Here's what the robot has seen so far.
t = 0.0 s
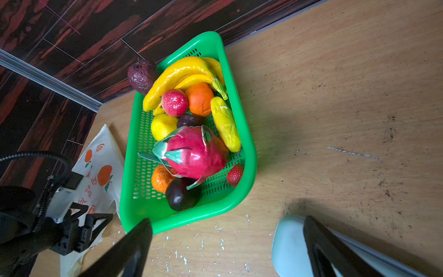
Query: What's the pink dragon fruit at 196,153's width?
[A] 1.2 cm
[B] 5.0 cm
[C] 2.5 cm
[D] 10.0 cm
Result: D
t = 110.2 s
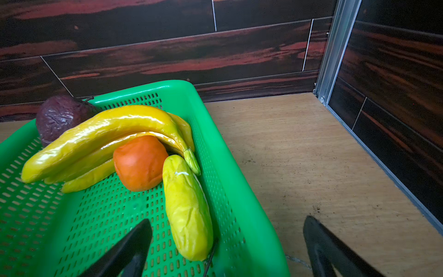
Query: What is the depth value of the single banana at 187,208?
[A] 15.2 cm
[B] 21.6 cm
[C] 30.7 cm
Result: A
